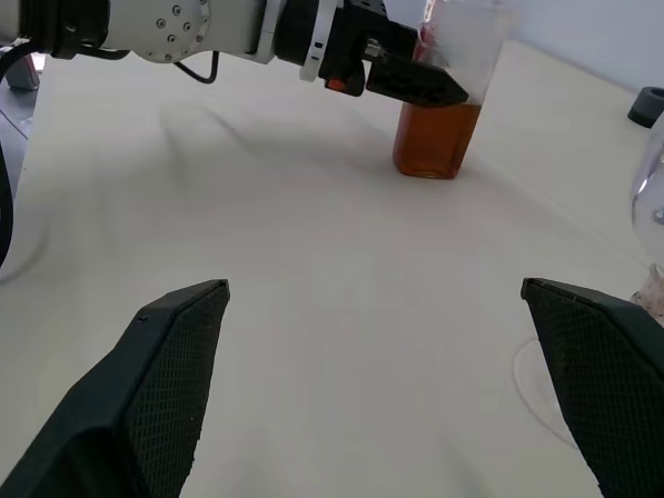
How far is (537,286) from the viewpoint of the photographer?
0.097m

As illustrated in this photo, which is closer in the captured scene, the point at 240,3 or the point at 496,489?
the point at 496,489

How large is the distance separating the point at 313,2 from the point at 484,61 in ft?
0.406

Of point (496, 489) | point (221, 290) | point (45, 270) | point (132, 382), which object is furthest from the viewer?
point (45, 270)

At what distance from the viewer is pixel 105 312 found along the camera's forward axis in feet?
0.715

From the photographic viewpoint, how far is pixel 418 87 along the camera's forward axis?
30.2 cm

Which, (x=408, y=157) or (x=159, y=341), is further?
(x=408, y=157)

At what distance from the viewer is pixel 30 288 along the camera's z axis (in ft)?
0.738

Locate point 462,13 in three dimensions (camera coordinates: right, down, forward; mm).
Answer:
(84, -152, 282)

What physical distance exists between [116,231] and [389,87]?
0.666 ft

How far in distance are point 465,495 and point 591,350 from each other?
0.386 feet

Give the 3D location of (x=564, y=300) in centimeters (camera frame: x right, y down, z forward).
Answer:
(4.6, 1.0, 8.6)

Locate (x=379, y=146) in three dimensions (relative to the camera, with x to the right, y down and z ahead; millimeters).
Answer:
(43, -92, 391)

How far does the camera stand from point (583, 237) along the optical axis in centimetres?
32.0

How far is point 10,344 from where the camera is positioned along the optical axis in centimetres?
19.9

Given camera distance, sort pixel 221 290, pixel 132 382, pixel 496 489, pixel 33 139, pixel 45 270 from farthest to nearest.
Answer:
pixel 33 139, pixel 45 270, pixel 496 489, pixel 221 290, pixel 132 382

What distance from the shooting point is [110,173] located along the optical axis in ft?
1.013

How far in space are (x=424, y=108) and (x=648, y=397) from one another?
28.6 cm

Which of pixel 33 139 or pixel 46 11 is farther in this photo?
pixel 33 139

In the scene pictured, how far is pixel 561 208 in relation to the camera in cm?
34.9

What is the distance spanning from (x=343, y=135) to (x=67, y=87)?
0.265 m

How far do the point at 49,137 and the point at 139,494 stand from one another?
358 mm

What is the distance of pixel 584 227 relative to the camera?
0.330m
